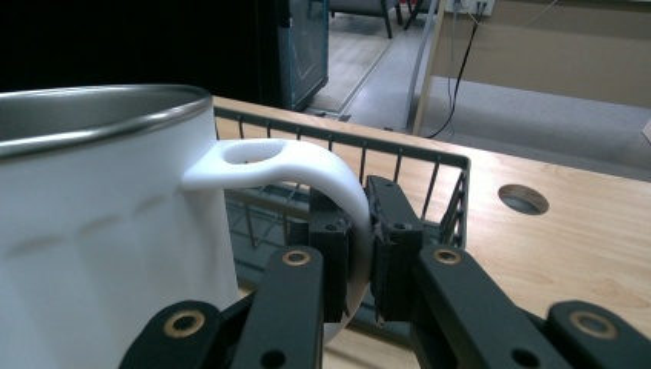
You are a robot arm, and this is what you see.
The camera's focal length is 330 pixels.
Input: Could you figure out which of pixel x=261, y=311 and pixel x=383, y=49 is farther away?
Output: pixel x=383, y=49
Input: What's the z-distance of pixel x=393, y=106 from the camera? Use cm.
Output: 204
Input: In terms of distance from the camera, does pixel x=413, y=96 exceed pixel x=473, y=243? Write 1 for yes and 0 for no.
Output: 1
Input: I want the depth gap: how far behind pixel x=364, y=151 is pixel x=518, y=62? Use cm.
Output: 112
